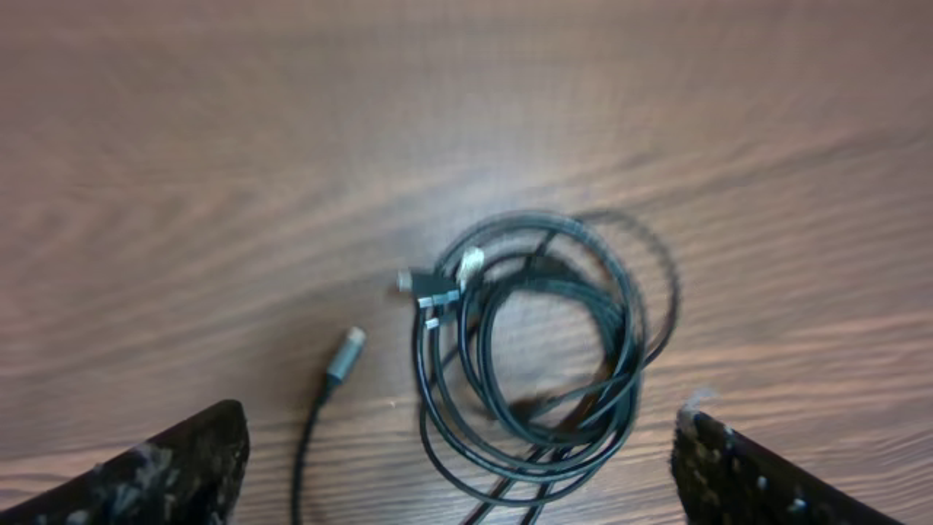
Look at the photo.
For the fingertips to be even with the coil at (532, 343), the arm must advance 6 inches.
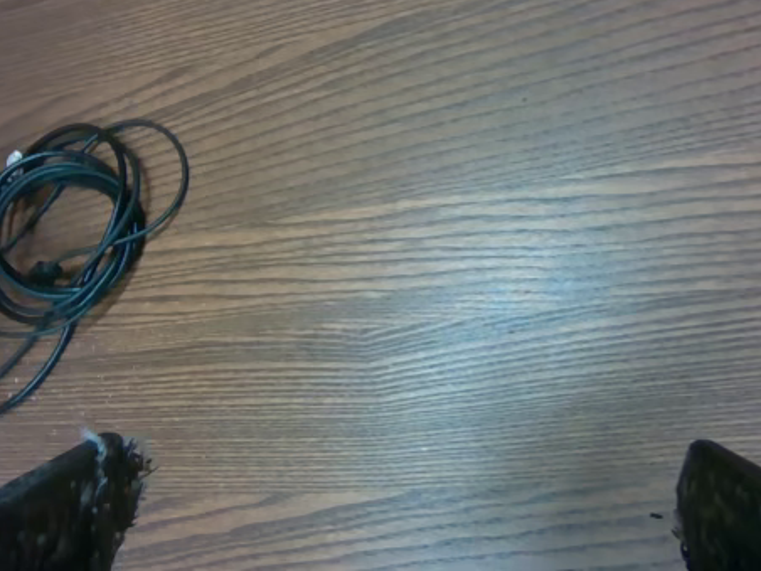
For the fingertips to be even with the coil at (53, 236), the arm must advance 11 inches.
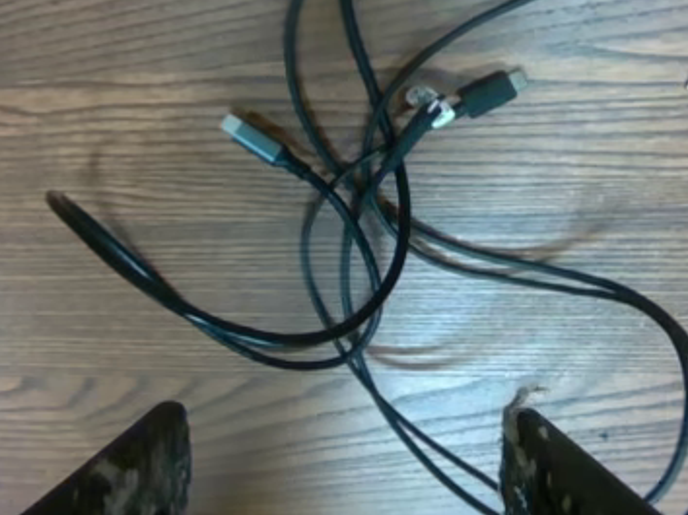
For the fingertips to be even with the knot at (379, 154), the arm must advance 8 inches.
